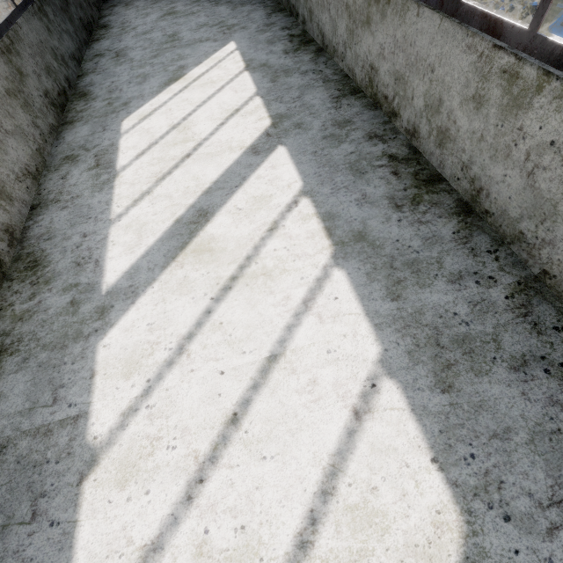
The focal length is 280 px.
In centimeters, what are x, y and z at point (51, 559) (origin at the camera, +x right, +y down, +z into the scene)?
(-100, 121, 122)

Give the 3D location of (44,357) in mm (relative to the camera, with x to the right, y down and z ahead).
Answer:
(-1486, 477, 1765)

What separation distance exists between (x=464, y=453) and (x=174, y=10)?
7.81 meters

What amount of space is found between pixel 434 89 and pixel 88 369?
288cm

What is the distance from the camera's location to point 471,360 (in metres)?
1.41

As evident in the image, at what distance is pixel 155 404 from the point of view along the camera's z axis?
4.97ft

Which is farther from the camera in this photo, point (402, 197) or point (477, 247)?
point (402, 197)

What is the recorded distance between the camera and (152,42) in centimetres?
462

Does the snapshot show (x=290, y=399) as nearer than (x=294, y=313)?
Yes

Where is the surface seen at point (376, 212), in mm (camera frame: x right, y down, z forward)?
(679, -491, 2002)

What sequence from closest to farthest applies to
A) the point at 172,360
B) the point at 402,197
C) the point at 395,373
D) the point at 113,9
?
the point at 395,373
the point at 172,360
the point at 402,197
the point at 113,9

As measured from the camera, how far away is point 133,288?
1957mm

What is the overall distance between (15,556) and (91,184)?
105 inches

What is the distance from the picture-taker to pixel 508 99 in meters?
1.45

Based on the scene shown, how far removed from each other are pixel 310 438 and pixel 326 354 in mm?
413

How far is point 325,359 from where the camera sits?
151 cm

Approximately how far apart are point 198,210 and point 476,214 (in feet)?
6.62

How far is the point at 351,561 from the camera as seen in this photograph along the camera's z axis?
3.57 ft

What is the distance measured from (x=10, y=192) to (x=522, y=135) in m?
3.77

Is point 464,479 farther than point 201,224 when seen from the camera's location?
No

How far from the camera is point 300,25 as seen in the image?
13.4 feet

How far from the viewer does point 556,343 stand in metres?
1.39

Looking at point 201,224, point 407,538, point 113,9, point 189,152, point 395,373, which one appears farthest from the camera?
point 113,9
